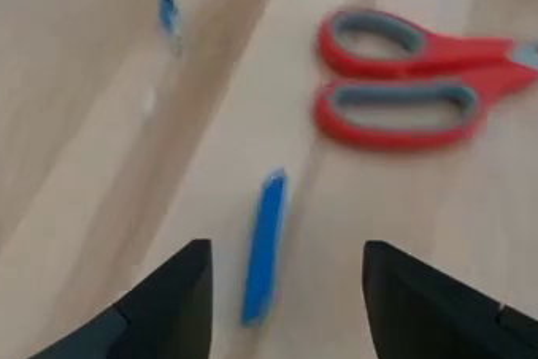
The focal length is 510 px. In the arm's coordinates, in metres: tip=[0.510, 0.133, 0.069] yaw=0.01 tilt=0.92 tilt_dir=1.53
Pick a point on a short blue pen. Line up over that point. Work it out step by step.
Short blue pen: pixel (264, 248)
Where the gripper would land: (256, 337)
Error right in the image ≈ 0.002 m
Error up in the image ≈ 0.027 m
Image right, in the arm's axes = (cos(yaw), sin(yaw)) = (cos(0.01), sin(0.01)) = (1.000, 0.010)
Image up, in the arm's axes = (-sin(yaw), cos(yaw)) = (-0.010, 1.000)
Move = error right · image right + error up · image up = 0.002 · (1.000, 0.010) + 0.027 · (-0.010, 1.000) = (0.002, 0.027) m
New position = tip + move = (0.510, 0.133) + (0.002, 0.027) = (0.512, 0.160) m
Length of the move = √(0.002² + 0.027²) = 0.027 m
Lined up before the move (within 0.02 m)? 0.027 ≥ 0.02, so no
